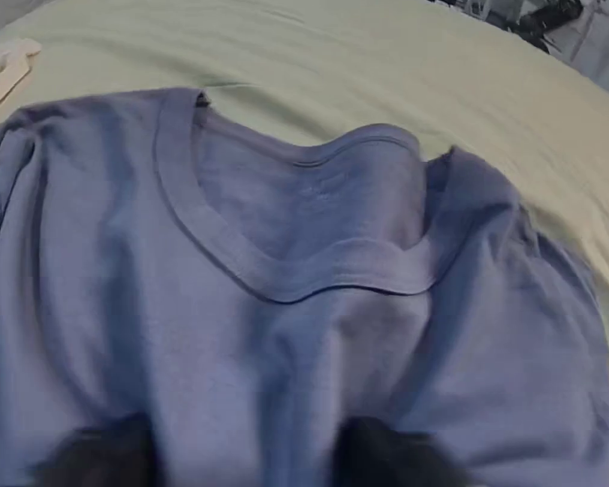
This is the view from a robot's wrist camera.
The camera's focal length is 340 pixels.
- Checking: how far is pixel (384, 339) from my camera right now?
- 139mm
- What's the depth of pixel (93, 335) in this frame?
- 99mm
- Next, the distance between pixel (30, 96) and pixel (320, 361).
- 283mm
